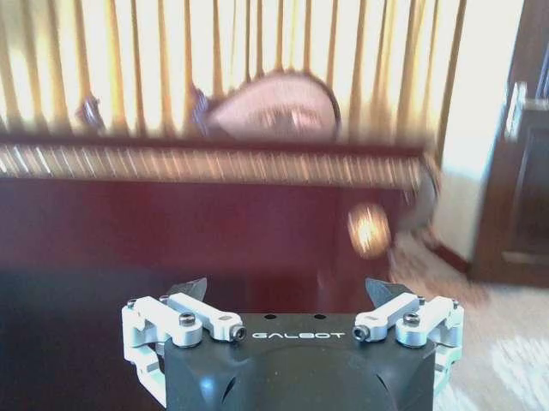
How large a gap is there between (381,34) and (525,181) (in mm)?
1383

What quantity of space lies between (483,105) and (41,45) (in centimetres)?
276.8

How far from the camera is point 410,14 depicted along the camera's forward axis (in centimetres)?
231.1

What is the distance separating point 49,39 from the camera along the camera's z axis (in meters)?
2.239

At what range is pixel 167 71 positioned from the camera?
7.604ft

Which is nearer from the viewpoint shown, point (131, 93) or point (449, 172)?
point (449, 172)

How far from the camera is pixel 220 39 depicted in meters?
2.270

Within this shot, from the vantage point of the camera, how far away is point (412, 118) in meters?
2.493

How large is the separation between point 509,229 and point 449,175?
19.34 inches

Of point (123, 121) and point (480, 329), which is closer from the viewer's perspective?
point (480, 329)

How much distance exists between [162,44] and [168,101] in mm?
376

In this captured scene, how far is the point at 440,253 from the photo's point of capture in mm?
2079

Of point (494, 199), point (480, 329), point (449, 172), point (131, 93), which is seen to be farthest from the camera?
point (131, 93)

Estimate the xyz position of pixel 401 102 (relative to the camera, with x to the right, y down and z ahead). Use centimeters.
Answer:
(95.8, -77.9, 246.1)

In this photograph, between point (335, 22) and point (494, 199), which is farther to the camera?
point (335, 22)

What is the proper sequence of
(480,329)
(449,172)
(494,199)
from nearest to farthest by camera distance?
(480,329)
(494,199)
(449,172)

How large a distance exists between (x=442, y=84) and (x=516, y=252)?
1330 millimetres

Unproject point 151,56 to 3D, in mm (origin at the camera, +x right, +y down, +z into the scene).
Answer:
(-816, -1038, 2276)

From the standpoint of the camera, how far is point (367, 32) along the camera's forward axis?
91.74 inches

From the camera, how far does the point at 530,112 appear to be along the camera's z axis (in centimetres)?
154.7

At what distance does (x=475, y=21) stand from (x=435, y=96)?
2.073 ft

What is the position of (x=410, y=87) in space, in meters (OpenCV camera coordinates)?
(1.021, -0.881, 2.444)

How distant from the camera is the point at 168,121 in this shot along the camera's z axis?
7.844 feet
